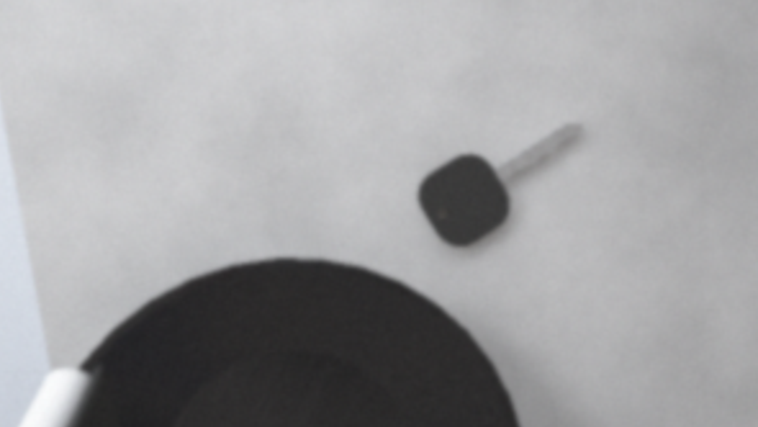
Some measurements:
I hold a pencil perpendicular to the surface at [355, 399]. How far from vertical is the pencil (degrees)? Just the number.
0
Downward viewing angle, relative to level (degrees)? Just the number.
82
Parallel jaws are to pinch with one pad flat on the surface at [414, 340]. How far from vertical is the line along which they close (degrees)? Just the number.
32
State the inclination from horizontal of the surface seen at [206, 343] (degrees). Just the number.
31
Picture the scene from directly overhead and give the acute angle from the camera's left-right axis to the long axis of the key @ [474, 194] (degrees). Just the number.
32
